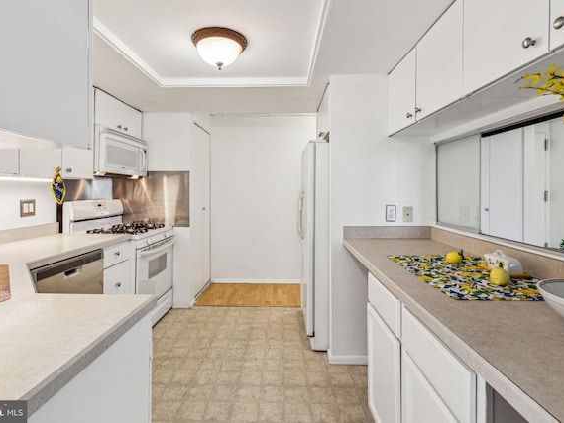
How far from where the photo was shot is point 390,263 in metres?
1.66

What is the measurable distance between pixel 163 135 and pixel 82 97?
2.83 meters

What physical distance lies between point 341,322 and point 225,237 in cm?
250

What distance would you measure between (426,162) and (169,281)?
2793 millimetres

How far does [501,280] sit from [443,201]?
1.16 metres

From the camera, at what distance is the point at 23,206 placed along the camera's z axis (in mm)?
2305

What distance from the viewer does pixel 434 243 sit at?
2261 mm

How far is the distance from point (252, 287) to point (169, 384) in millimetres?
2254

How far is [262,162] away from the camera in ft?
14.7

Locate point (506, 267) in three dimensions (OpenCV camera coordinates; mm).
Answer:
(984, 248, 1381)

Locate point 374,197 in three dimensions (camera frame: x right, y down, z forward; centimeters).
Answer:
(72, -11, 242)

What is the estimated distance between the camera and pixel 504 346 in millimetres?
791

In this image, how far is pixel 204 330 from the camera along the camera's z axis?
2.92 metres

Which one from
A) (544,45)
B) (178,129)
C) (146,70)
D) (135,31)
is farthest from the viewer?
(178,129)

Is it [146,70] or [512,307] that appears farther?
[146,70]

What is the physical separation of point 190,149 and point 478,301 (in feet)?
10.2

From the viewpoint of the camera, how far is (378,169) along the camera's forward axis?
2421 mm

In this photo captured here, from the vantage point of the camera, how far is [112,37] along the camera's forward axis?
79.6 inches

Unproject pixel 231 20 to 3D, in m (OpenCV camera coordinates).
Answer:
(-0.32, -1.19, 1.92)

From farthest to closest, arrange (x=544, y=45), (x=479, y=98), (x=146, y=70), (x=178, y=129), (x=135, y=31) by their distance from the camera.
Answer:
(x=178, y=129) → (x=146, y=70) → (x=135, y=31) → (x=479, y=98) → (x=544, y=45)

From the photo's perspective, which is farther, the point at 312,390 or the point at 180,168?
the point at 180,168

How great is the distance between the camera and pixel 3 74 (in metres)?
0.59

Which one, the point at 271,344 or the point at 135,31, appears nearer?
the point at 135,31
